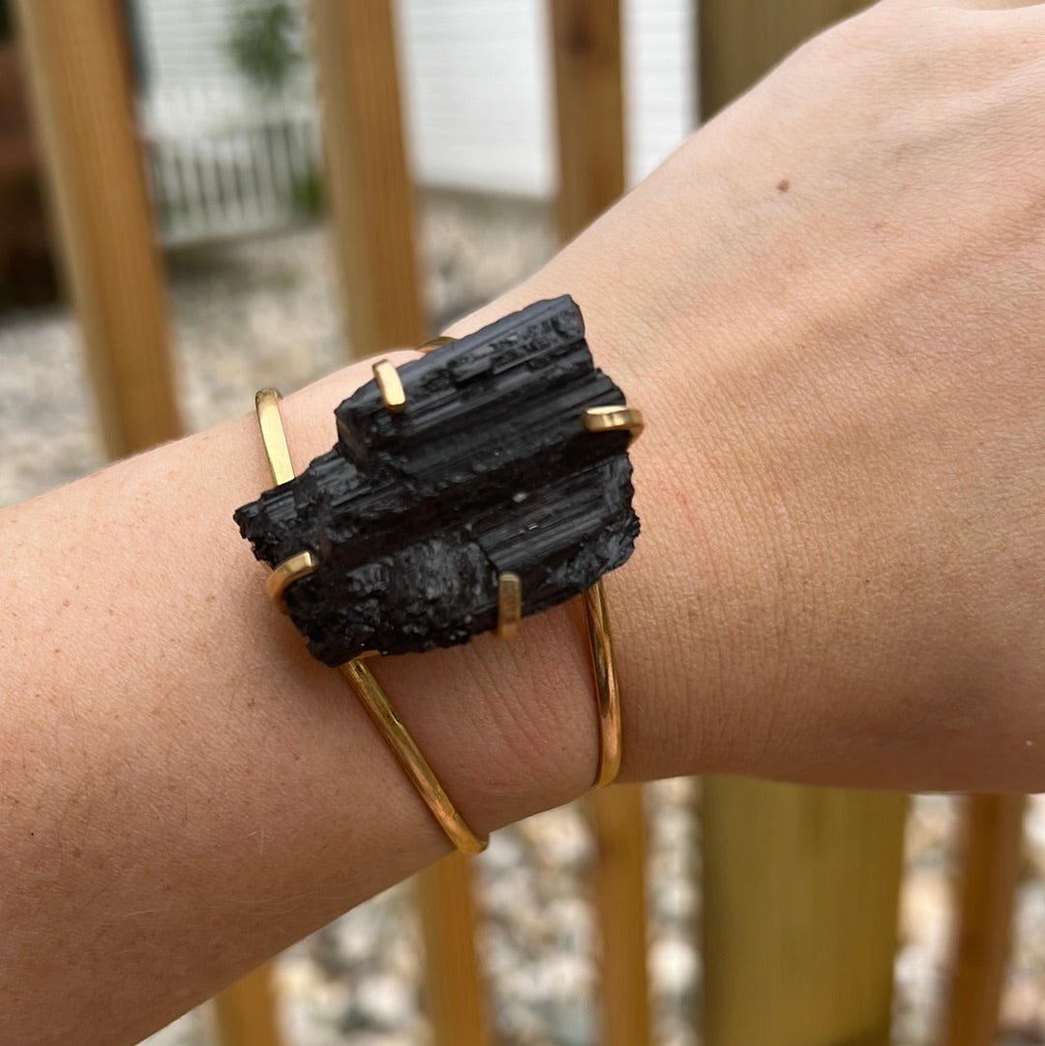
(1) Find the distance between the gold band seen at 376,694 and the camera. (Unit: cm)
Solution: Around 19.3 centimetres.
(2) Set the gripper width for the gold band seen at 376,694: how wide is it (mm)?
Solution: Best guess: 47 millimetres.
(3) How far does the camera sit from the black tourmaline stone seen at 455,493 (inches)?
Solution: It's about 7.3 inches away.
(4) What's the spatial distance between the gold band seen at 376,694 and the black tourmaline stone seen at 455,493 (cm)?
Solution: I get 2.6 centimetres.
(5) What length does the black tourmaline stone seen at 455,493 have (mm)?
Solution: It comes to about 45 millimetres.
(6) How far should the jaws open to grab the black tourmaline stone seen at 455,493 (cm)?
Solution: About 3.2 centimetres.
